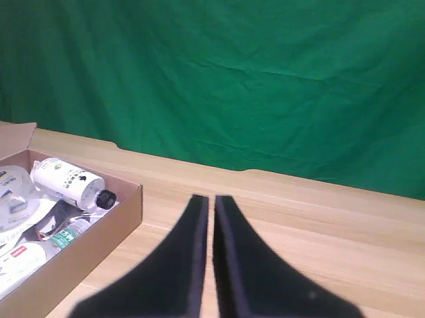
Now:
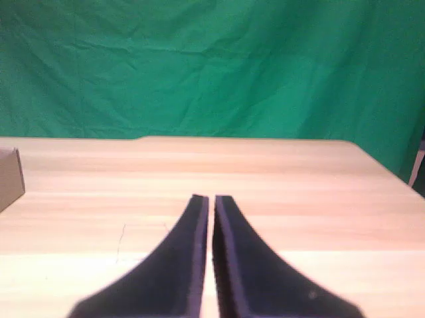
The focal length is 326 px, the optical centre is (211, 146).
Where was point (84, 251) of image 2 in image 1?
hidden
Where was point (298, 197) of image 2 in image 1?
[420, 291]
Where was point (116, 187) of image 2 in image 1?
hidden
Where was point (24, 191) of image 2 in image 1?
[141, 221]
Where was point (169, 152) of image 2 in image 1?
[274, 192]
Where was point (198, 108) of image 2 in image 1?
[308, 136]
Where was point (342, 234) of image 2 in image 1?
out of view
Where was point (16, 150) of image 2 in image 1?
[141, 185]
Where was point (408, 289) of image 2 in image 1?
out of view
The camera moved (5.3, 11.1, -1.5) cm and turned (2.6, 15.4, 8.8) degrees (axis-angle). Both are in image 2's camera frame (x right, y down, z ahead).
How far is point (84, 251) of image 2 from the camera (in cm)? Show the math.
In image 1: hidden, so can't triangulate
Estimated depth ~ 41.5 cm
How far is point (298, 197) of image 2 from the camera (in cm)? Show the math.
In image 1: (420, 291)
Lens distortion: small
Without the rotation = (420, 291) rotated by (-2.6, -15.4, -8.8) degrees = (333, 265)
Shift in y = 265 - 197 = 68 px
Pixels from centre = 265 - 146 = 119 px
Depth = (focal length * move down - pixels from centre * move ahead) / shift = (326 * 11.1 - 119 * (-1.5)) / 68 = (3618.6 - (-178.5)) / 68 = 3797.1 / 68 = 55.8 cm
